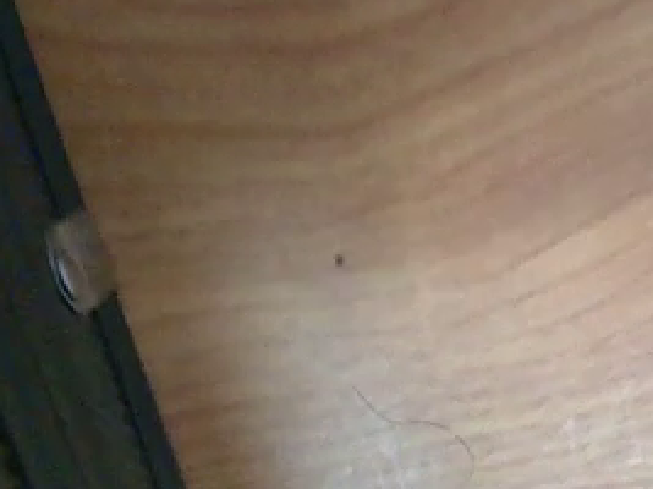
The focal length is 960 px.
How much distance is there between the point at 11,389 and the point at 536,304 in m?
0.067

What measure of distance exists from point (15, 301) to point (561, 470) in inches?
3.08

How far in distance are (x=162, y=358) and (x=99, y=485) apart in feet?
0.081

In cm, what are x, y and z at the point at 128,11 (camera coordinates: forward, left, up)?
(12.1, 2.3, 2.8)

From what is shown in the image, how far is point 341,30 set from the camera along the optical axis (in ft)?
0.392

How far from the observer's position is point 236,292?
0.131 metres

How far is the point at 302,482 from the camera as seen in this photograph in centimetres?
13.9

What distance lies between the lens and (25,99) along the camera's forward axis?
11.9 centimetres

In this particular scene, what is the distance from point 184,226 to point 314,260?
17mm

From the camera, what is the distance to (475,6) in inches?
4.64

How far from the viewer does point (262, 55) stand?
0.397 feet

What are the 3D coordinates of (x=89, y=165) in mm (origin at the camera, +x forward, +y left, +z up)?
(127, 29, 10)

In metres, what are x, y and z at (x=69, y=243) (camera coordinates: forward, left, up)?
(0.119, 0.030, 0.000)

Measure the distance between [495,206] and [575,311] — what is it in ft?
0.063

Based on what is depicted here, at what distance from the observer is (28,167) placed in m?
0.113

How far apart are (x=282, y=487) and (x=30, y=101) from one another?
0.062 metres

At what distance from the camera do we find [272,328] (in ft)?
0.433

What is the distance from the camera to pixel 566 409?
0.438ft
